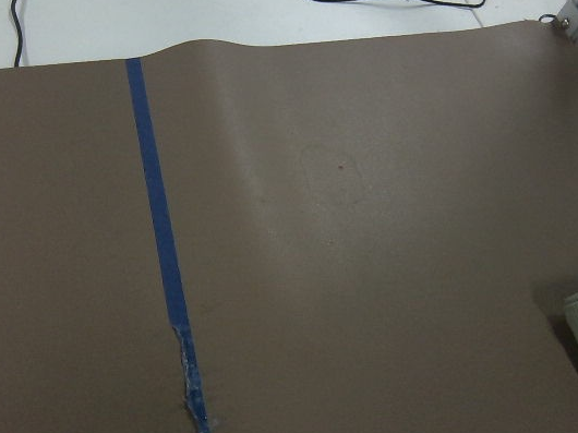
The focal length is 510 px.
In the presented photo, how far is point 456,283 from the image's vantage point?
31.0cm

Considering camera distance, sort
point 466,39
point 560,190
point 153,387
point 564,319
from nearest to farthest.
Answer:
point 153,387 < point 564,319 < point 560,190 < point 466,39

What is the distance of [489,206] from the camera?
342mm

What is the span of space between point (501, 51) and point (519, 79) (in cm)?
3.1

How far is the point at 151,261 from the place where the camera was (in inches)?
11.43

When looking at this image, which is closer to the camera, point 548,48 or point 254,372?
point 254,372

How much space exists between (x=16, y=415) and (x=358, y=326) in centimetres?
17.6

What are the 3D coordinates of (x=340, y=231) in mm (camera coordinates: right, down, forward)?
(32, 10, 317)

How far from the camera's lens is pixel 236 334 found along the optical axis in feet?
0.908

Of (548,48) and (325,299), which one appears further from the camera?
(548,48)

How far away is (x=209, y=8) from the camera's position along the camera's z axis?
0.549 metres

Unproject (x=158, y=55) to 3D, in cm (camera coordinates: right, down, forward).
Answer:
(-9.3, -11.6, 36.4)

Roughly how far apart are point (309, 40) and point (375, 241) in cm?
31.1

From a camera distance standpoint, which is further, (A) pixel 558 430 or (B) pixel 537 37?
(B) pixel 537 37

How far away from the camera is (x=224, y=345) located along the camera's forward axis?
0.896 ft

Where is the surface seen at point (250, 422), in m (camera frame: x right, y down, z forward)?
(-0.019, 0.103, 0.256)

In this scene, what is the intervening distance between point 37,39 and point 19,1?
5.9 centimetres

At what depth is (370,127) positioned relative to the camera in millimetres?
361

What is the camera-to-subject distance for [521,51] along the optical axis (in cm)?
42.5

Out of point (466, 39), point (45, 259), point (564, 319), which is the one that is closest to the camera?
point (45, 259)

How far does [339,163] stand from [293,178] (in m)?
0.035

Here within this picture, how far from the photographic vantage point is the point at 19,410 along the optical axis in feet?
0.805

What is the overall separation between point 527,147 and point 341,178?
15.0 centimetres
